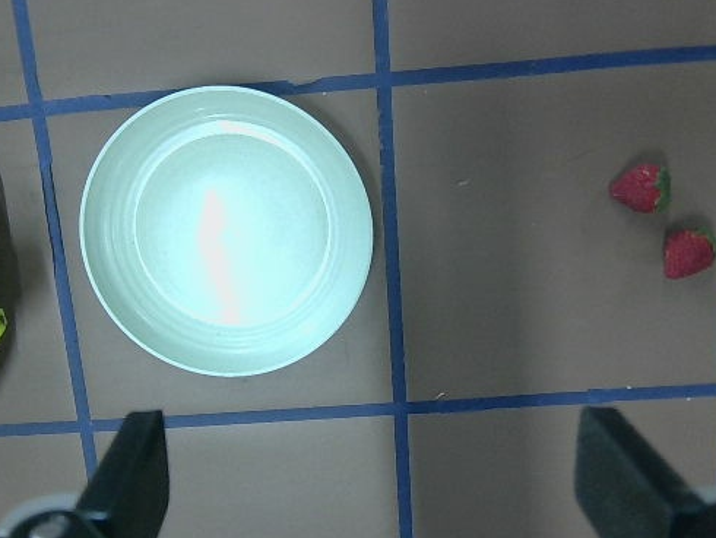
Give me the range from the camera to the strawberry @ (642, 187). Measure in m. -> 0.443
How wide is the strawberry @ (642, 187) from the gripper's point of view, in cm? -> 3.7
